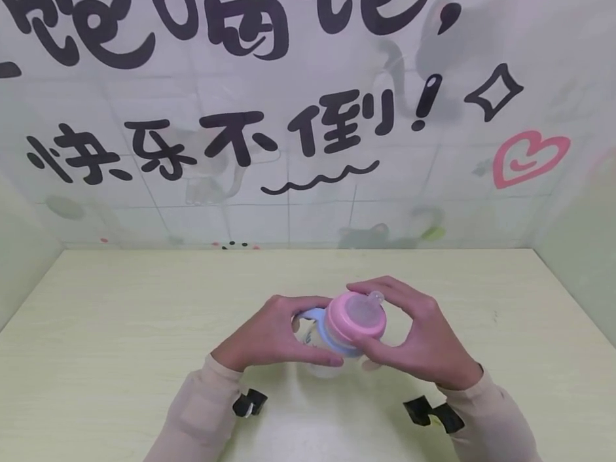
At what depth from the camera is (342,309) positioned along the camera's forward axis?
0.330 metres

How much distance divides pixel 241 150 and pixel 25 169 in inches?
14.15

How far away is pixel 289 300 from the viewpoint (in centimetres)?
36.7

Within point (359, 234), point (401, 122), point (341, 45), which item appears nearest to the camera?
point (341, 45)

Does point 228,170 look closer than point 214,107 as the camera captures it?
No

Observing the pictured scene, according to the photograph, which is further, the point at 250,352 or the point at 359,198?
the point at 359,198

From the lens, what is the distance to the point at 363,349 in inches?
12.12

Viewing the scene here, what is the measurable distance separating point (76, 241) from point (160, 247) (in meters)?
0.167

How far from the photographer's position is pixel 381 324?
330 mm

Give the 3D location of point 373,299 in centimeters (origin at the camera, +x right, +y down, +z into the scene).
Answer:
(6.5, 7.6, 31.8)

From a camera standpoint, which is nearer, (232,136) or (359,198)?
(232,136)

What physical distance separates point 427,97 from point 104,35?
418 millimetres

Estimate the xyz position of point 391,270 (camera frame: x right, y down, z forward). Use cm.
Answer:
(16.8, 8.8, 64.2)

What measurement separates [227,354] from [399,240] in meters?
0.443

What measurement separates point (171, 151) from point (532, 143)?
1.840 feet

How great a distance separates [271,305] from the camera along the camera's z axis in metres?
0.369

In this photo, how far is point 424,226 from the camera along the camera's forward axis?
638mm

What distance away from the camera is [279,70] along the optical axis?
1.294 ft

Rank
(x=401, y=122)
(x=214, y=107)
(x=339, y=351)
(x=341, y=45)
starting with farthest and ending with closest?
(x=401, y=122), (x=214, y=107), (x=341, y=45), (x=339, y=351)

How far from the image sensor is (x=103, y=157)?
1.524 feet

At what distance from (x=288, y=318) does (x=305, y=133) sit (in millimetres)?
290

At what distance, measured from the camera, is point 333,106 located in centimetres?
43.6

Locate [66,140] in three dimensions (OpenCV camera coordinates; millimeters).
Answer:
(-358, -148, 441)
